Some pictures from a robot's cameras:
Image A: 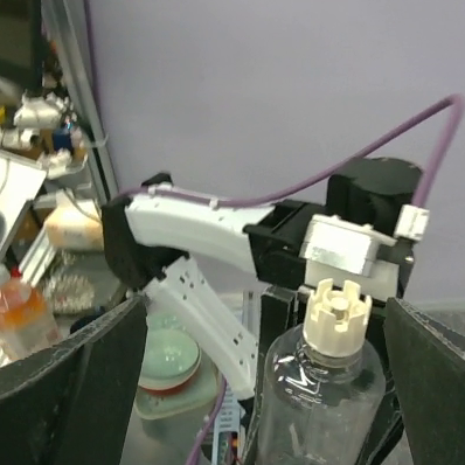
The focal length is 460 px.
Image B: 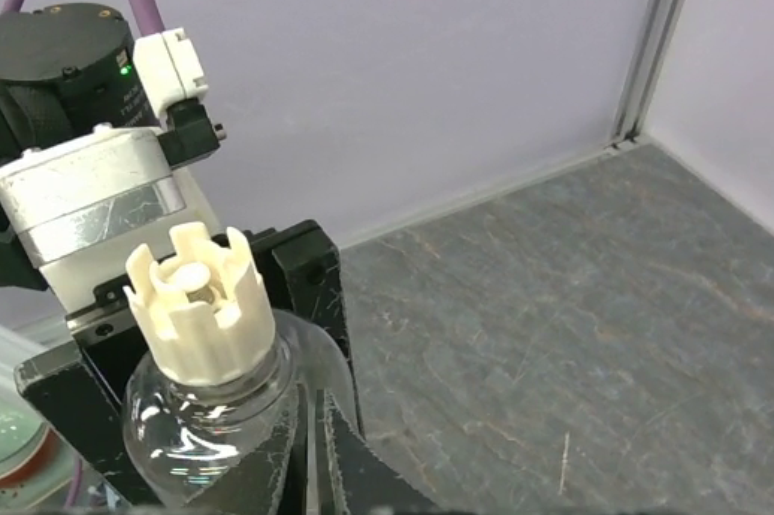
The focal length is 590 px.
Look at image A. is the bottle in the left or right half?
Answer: right
